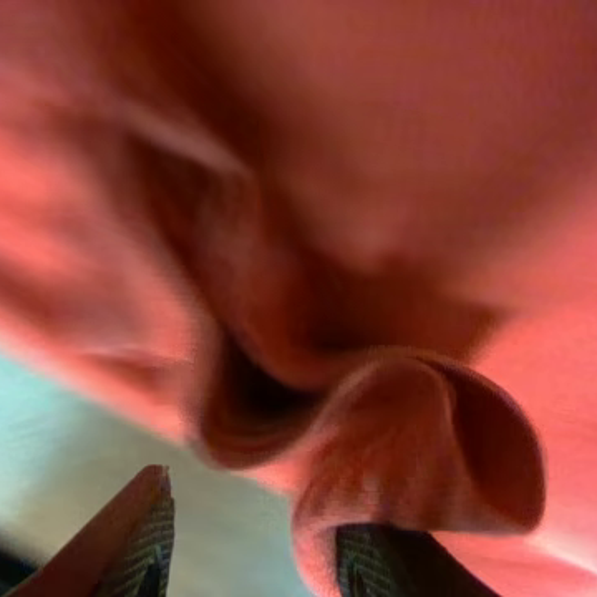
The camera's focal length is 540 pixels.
Question: What move in the gripper's own frame would carry the fingertips to the red cloth at x=284, y=208? (in inches)
Answer: right: 0.2 in, up: 1.7 in and forward: 1.2 in

